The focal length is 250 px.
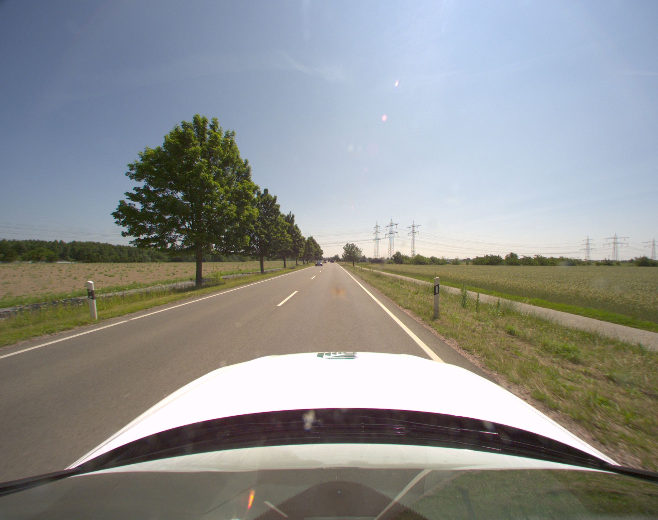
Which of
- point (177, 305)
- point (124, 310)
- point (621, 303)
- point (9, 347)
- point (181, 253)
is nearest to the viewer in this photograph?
point (9, 347)

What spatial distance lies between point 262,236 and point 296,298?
20.4 m

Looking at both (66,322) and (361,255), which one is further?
(361,255)

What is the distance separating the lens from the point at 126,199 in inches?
554

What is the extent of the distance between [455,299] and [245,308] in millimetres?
8461

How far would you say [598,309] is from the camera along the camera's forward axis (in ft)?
36.7

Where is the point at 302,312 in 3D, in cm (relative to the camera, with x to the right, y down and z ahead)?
(-90, 156, 714)

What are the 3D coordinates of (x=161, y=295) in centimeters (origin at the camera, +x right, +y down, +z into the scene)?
(-800, 170, 1144)

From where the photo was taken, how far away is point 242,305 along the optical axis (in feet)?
28.3

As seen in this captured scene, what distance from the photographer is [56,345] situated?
15.0 feet

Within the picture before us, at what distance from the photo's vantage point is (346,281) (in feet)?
57.6

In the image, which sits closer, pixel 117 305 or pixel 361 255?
pixel 117 305

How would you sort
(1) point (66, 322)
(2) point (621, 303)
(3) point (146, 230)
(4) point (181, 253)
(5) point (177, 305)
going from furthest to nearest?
1. (4) point (181, 253)
2. (3) point (146, 230)
3. (2) point (621, 303)
4. (5) point (177, 305)
5. (1) point (66, 322)

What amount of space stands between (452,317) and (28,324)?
11192 millimetres

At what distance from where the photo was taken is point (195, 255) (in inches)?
674

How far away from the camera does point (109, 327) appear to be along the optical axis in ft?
19.3

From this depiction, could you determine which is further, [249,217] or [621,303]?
[249,217]

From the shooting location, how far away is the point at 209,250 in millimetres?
16765

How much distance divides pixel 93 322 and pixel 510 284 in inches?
868

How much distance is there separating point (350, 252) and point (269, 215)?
40637mm

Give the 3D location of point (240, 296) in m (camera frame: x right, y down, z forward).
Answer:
(-4.10, 1.64, 10.84)

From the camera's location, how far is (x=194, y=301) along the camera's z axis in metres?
9.65

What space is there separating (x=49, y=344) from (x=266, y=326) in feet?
13.1
